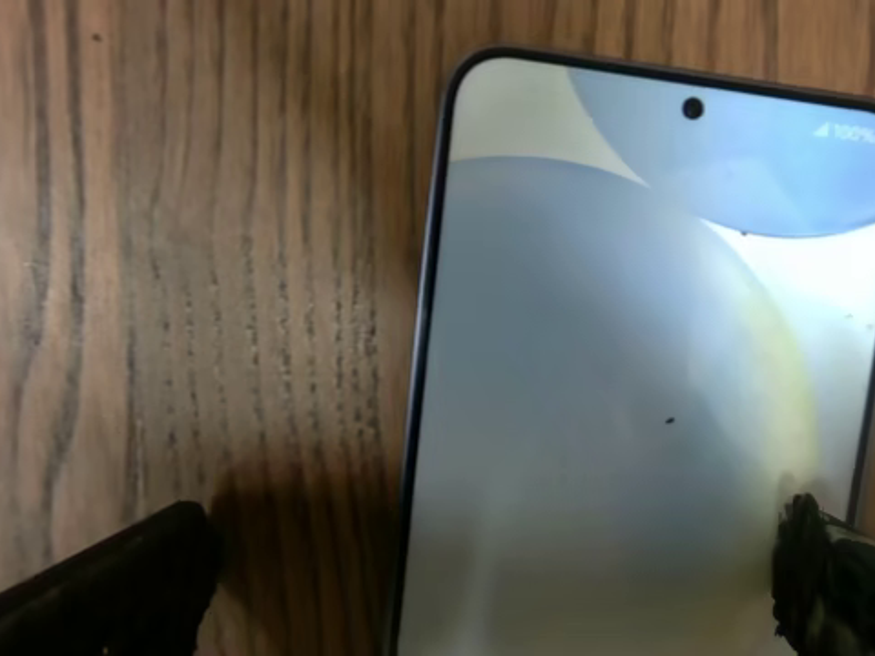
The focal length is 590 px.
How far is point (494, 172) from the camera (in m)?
0.10
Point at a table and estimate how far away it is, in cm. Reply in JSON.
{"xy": [101, 274], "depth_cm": 9.8}
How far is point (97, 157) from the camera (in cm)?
9.7
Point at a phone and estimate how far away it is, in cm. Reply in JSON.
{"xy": [649, 365], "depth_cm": 10.4}
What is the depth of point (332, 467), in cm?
10.3
